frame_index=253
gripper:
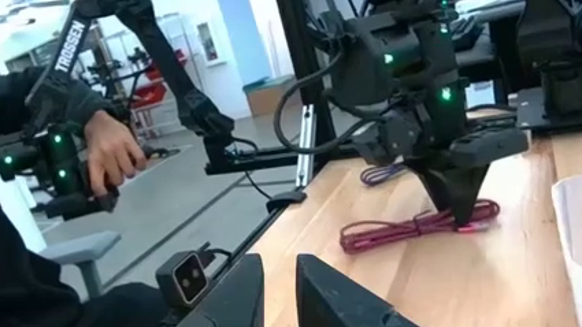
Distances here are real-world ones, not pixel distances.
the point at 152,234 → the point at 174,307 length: 111.4 inches
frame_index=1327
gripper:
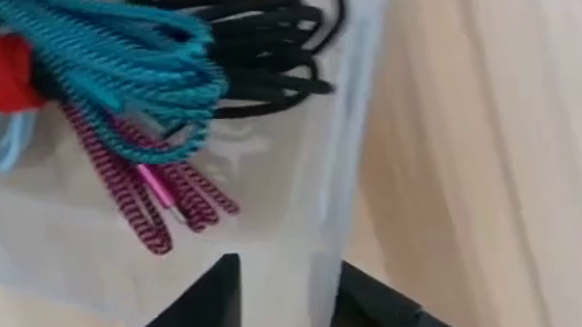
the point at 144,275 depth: 6.8 inches
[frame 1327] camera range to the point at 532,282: 6.7 inches
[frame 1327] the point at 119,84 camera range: 4.7 inches
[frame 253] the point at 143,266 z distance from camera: 105.4 inches
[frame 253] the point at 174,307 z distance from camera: 17.8 inches
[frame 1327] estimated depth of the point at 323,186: 6.7 inches
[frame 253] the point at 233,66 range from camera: 214.7 inches
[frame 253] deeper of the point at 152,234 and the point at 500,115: the point at 152,234
